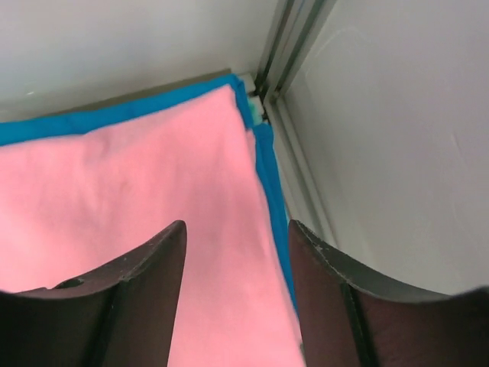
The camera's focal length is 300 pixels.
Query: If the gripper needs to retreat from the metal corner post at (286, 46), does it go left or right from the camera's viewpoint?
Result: Left
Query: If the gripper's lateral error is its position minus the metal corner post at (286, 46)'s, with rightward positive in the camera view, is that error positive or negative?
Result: Negative
